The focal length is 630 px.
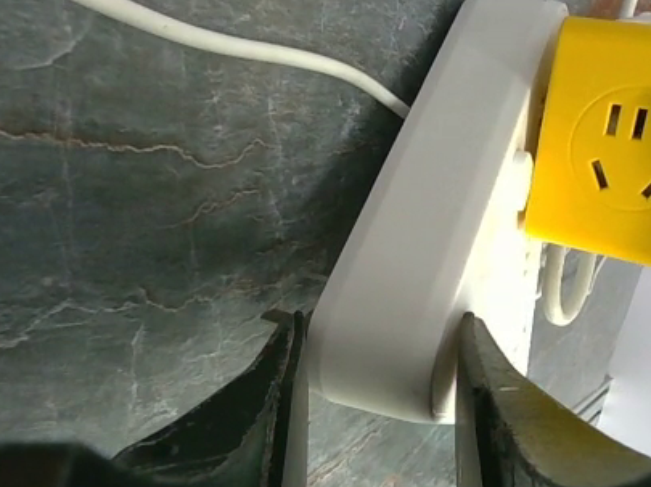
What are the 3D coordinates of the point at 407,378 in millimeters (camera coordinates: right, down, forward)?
(17, 28, 130)

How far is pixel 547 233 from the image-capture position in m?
0.168

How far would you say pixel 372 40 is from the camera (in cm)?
16.6

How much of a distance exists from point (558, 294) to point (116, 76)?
7.95 inches

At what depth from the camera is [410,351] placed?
13.0cm

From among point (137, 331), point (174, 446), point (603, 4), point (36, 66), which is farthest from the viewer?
point (603, 4)

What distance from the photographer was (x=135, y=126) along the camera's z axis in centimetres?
11.9

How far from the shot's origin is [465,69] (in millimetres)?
170

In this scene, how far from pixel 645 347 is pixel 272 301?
2.325 ft

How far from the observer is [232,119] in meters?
0.137

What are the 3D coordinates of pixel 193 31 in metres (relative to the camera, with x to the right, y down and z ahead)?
(-0.024, -0.040, 0.122)

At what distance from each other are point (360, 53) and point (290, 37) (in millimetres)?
27

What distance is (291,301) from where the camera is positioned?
0.174m

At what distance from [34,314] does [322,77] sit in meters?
0.083

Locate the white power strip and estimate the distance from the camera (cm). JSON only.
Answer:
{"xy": [425, 256], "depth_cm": 14.0}

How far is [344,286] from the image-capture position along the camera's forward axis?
0.141 m

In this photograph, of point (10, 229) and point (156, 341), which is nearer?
point (10, 229)

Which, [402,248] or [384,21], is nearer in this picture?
[402,248]
